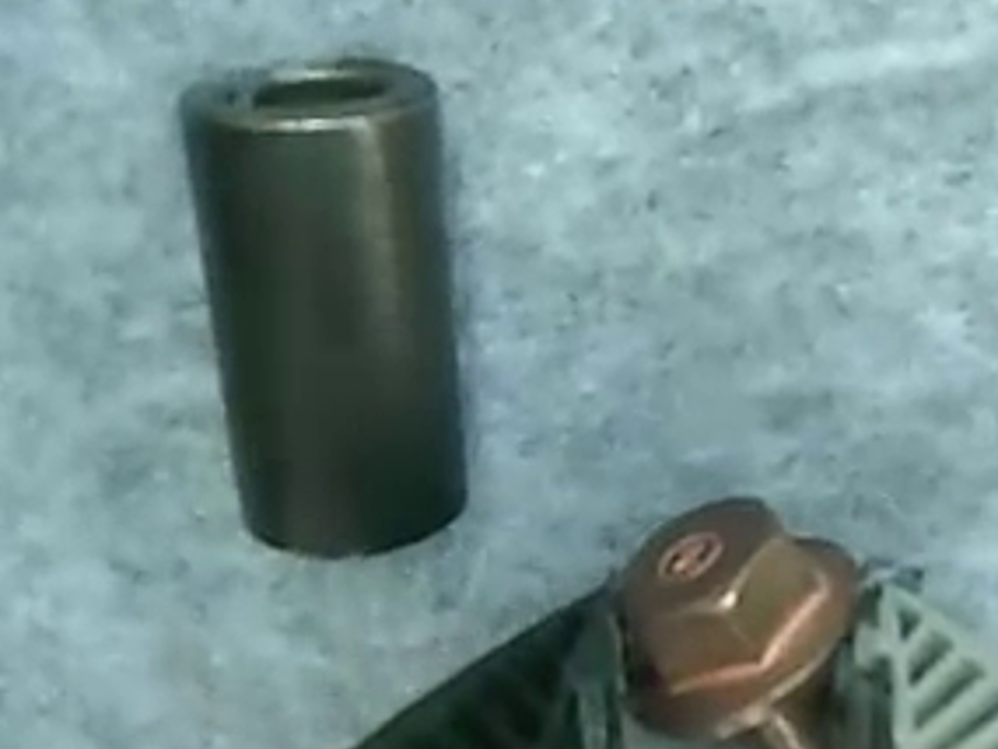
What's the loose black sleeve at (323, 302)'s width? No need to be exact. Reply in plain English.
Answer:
About 2 cm, judging by the image.
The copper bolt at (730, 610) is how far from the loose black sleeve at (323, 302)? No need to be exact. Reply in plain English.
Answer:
Just about 4 cm.
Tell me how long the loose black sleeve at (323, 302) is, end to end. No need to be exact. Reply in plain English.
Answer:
4 cm.
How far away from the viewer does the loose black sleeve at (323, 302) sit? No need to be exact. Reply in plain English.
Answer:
The loose black sleeve at (323, 302) sits about 11 cm away.
